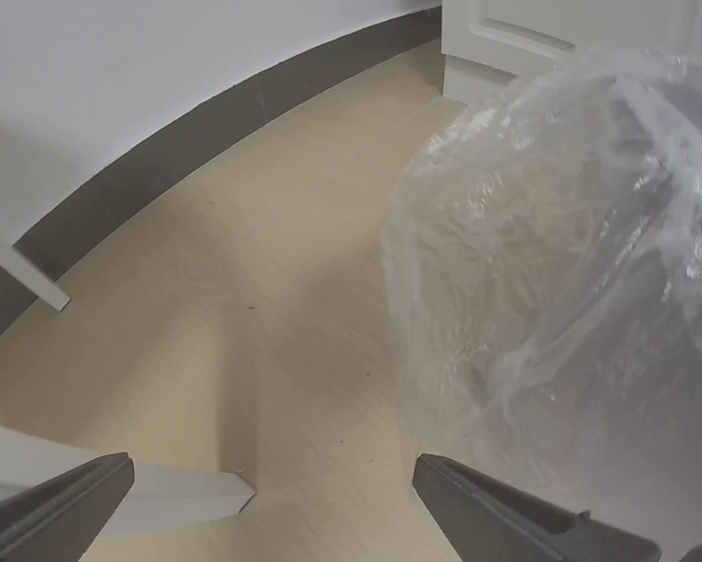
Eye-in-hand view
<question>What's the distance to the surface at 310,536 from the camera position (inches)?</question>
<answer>7.7 inches</answer>
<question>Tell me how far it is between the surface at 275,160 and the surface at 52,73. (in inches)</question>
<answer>13.3 inches</answer>
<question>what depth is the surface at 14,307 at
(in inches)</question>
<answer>11.7 inches</answer>
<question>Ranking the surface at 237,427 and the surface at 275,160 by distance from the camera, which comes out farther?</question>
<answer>the surface at 275,160</answer>
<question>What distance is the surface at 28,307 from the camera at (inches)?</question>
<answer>12.6 inches</answer>
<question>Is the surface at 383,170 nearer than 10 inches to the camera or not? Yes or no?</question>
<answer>no</answer>
